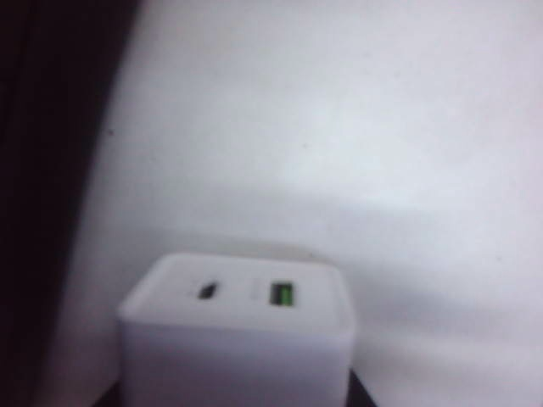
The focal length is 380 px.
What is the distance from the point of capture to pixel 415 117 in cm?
8.7

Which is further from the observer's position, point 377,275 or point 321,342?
point 377,275

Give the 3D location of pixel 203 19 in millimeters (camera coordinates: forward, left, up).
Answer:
(83, 16, 40)

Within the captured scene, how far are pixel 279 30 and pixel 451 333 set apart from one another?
0.09m

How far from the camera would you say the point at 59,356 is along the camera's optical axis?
10.5 centimetres

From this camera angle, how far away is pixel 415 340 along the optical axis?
0.334ft

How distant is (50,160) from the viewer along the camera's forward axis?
3.13 inches

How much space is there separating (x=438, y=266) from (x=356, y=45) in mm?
56

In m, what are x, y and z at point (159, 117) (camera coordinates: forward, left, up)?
(0.088, 0.027, 0.020)

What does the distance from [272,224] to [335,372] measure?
0.04 m

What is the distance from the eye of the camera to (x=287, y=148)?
89 millimetres

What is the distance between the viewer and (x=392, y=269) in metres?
0.10

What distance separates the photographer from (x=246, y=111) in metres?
0.09

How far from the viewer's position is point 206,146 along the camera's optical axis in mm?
90

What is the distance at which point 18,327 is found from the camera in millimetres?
91

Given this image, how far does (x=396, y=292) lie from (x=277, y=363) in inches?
1.68

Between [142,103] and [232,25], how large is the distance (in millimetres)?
27

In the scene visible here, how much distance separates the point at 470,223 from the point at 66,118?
9.3 cm

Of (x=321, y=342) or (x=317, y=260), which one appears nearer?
(x=321, y=342)

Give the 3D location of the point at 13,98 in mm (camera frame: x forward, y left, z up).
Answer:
(69, 47, 19)
